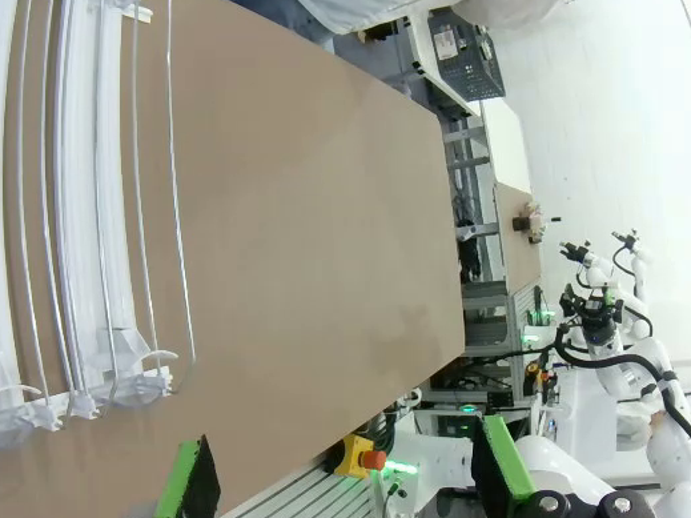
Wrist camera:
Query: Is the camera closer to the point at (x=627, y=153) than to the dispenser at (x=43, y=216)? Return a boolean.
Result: False
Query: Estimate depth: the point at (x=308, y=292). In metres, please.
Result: Roughly 0.624 m
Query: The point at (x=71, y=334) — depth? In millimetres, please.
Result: Roughly 329 mm
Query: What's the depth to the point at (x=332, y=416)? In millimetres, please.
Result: Roughly 642 mm
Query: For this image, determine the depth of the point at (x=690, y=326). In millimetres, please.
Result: Roughly 3390 mm
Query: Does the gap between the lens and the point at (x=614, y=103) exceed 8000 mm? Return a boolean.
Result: False
